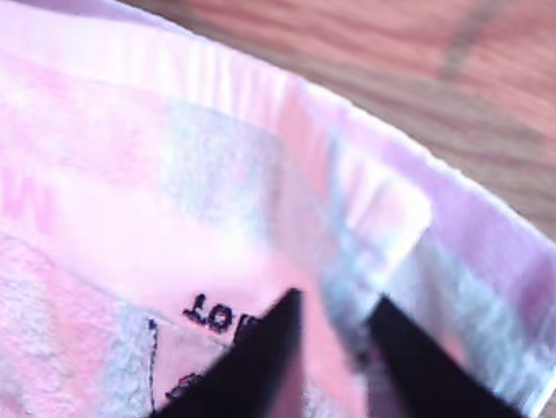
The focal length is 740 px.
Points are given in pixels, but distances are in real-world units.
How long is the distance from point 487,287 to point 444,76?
0.123 ft

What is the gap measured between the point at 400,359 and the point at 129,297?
0.311 ft

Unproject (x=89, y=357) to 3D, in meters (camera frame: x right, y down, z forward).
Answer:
(-0.048, 0.038, 0.196)

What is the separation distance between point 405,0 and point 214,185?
5.6 centimetres

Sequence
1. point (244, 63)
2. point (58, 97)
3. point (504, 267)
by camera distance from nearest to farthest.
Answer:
point (504, 267) → point (244, 63) → point (58, 97)

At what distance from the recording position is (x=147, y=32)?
0.164 m

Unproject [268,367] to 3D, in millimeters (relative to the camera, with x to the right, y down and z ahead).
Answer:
(-1, 21, 100)

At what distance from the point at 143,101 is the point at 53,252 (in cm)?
5.3

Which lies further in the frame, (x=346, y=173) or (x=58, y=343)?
(x=58, y=343)

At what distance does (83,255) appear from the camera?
0.617 ft

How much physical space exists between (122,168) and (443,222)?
0.079 metres

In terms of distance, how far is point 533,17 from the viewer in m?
0.117

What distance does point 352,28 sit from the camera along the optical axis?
0.139 m

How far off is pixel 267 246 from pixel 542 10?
0.070 metres

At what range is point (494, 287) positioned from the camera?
0.407 feet

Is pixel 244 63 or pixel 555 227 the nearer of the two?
pixel 555 227

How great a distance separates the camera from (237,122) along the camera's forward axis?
153 millimetres

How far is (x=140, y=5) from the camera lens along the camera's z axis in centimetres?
17.4

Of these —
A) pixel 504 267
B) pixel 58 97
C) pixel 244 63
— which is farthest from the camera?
pixel 58 97

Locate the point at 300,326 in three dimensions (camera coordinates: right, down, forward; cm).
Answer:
(0.3, 1.8, 11.6)

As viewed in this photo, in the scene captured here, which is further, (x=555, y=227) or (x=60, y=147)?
(x=60, y=147)

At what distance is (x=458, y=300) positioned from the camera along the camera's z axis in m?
0.127

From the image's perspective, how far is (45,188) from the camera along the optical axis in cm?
19.0
